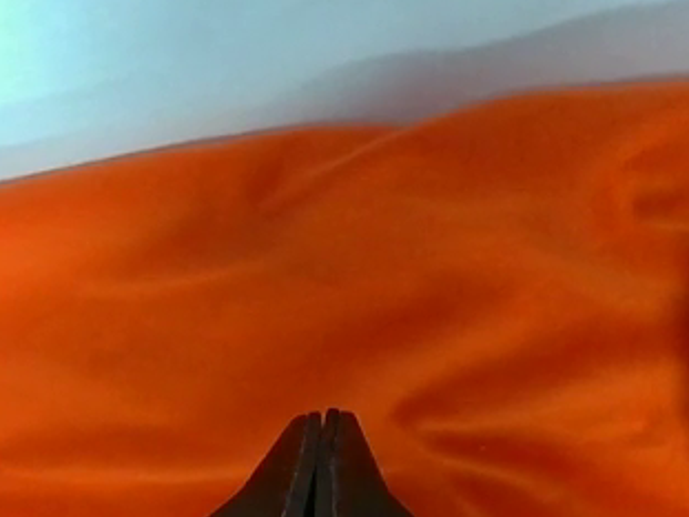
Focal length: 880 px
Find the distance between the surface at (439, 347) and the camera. 16.8cm from the camera.
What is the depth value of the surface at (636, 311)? I'd estimate 15.4cm.
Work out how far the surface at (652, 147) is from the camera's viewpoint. Maybe 14.1cm.
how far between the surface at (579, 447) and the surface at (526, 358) ~2.2cm
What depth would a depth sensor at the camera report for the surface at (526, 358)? Somewhere near 16.4cm.
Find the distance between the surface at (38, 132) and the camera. Somewhere near 16.8cm.
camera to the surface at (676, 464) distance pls It's about 16.4cm away.
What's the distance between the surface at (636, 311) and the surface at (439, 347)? I'd say 3.7cm.
